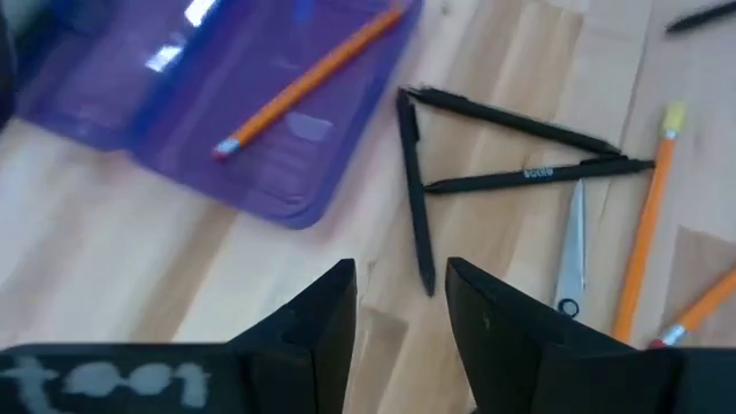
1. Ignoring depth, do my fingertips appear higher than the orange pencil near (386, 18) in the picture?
no
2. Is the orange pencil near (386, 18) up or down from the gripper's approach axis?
up
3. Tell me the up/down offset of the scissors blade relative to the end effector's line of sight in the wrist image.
5.5cm down
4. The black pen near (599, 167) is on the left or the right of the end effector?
right
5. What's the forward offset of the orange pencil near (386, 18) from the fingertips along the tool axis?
22.0cm
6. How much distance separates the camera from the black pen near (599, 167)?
23.5cm
